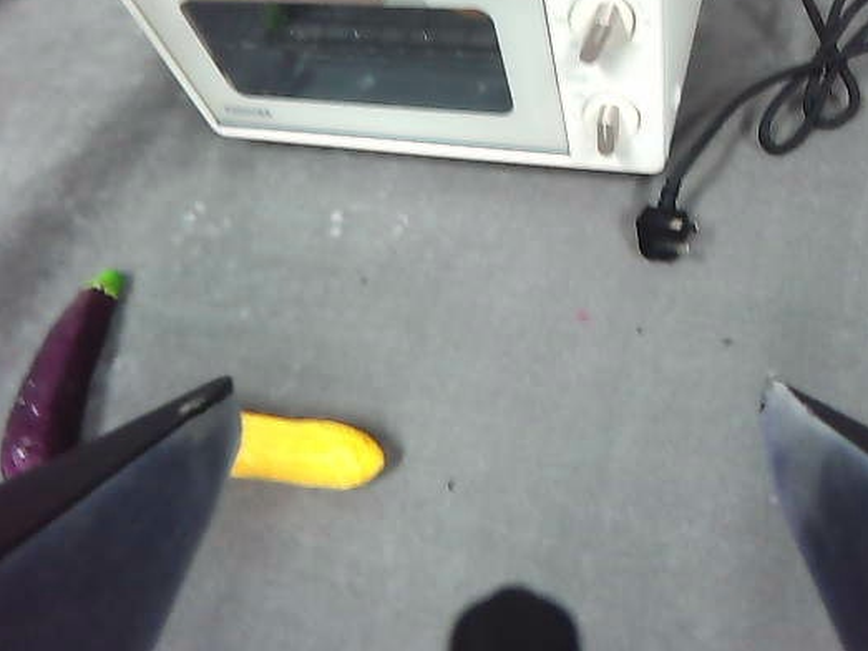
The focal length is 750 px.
How far past the fingertips, in the pointing direction, is the purple eggplant at column 45, row 420?
0.280m.
To point my fingers straight at the purple eggplant at column 45, row 420, up or down in my image?
Down.
Where is the purple eggplant at column 45, row 420 left-right relative to the gripper fingers, and how far?
Left 0.281m.
